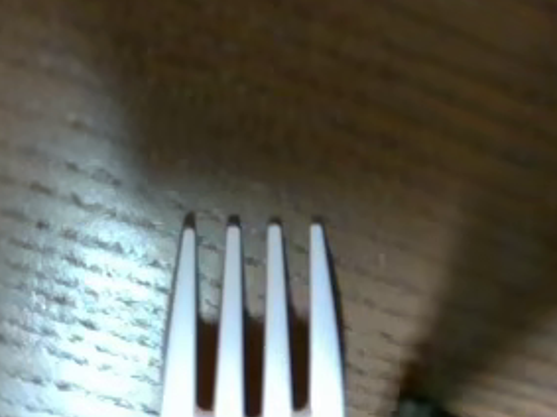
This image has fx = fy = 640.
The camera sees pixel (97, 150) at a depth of 7.0 centimetres.
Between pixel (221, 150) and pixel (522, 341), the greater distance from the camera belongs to pixel (522, 341).
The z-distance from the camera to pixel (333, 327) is 8.3 centimetres.
